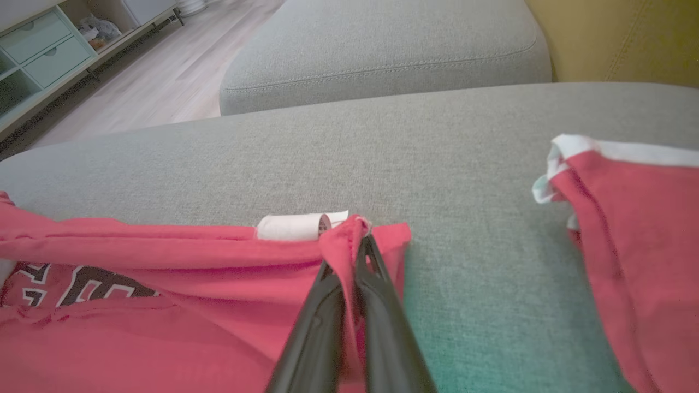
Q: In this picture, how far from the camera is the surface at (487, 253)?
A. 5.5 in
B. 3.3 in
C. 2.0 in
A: A. 5.5 in
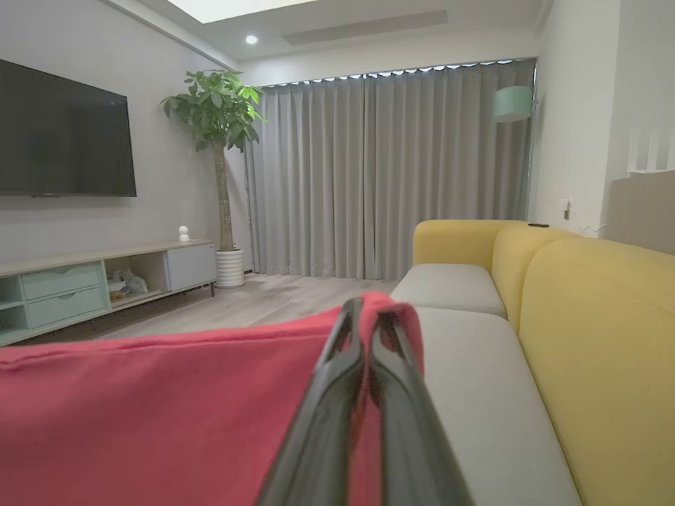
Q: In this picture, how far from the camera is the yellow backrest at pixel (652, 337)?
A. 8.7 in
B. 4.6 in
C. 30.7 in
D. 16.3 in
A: D. 16.3 in
